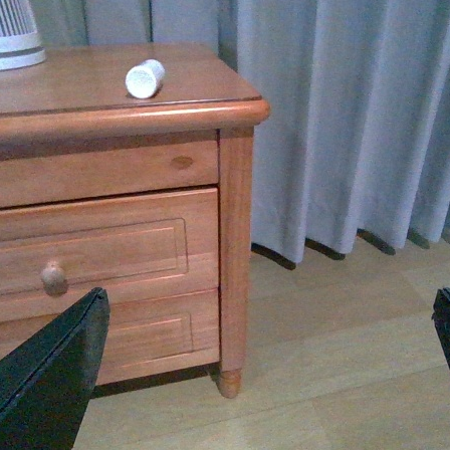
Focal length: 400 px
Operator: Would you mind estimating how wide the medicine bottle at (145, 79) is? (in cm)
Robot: Probably around 3.2 centimetres.
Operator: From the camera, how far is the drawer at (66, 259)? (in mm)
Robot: It's roughly 448 millimetres from the lens.
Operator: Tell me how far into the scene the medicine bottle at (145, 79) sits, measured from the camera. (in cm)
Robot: Somewhere near 39.0 centimetres.
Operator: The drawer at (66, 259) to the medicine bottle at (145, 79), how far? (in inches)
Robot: Somewhere around 8.5 inches.
